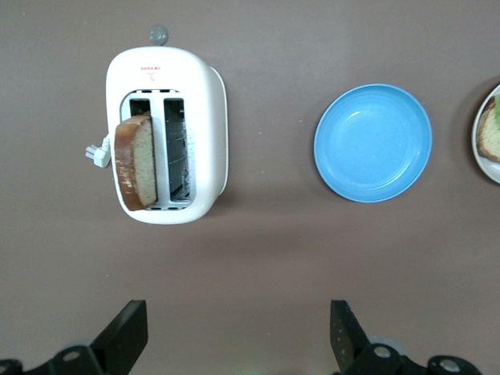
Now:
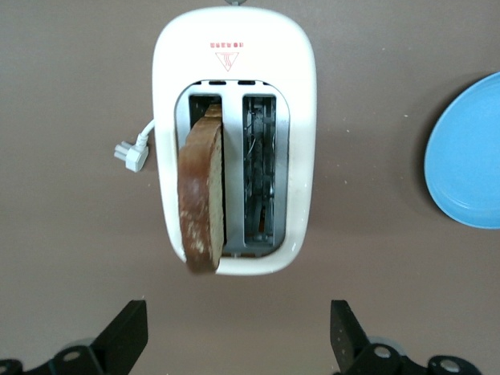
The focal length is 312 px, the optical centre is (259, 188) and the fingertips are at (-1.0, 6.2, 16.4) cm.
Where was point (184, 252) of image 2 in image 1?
[119, 188]
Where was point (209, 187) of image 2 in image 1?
[135, 147]
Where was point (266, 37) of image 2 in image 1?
[174, 63]
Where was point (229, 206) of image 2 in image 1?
[158, 173]
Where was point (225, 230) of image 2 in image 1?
[156, 191]
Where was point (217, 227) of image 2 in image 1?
[145, 180]
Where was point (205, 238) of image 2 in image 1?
[131, 178]
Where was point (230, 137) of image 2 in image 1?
[156, 126]
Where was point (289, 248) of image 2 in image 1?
[200, 202]
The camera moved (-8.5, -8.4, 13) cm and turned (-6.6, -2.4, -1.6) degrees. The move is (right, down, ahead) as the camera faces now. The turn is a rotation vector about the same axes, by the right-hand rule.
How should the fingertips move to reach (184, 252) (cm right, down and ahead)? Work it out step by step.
In image 1: (119, 188)
Lens distortion: small
With the camera's turn undone = (119, 188) rotated by (6.6, 2.4, 1.6) degrees = (134, 149)
Disparity in y = 149 - 252 = -103 px
Pixels from centre = 149 - 188 = -39 px
Depth = (focal length * move down - pixels from centre * move ahead) / disparity = (312 * (-8.4) - (-39) * 13) / (-103) = (-2620.8 - (-507)) / (-103) = -2113.8 / (-103) = 20.5 cm
Right of the camera = (x - centre x) * depth / focal length = (184 - 259) * 20.5 / 312 = -4.9 cm
Down from the camera = (y - centre y) * depth / focal length = (252 - 188) * 20.5 / 312 = 4.2 cm
From the fingertips = (right, down, depth) - fingertips = (-4.9, 4.2, 20.5) - (-1.0, 6.2, 16.4) = (-3.9, -2.0, 4.1) cm
Between the fingers? no
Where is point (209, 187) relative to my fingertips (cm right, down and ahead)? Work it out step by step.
In image 1: (135, 147)
Lens distortion: small
With the camera's turn undone = (135, 147) rotated by (6.6, 2.4, 1.6) degrees = (149, 107)
Disparity in y = 107 - 187 = -80 px
Pixels from centre = 107 - 188 = -81 px
Depth = (focal length * move down - pixels from centre * move ahead) / disparity = (312 * (-8.4) - (-81) * 13) / (-80) = (-2620.8 - (-1053)) / (-80) = -1567.8 / (-80) = 19.6 cm
Right of the camera = (x - centre x) * depth / focal length = (209 - 259) * 19.6 / 312 = -3.1 cm
Down from the camera = (y - centre y) * depth / focal length = (187 - 188) * 19.6 / 312 = -0.1 cm
From the fingertips = (right, down, depth) - fingertips = (-3.1, -0.1, 19.6) - (-1.0, 6.2, 16.4) = (-2.1, -6.3, 3.2) cm
Between the fingers? no
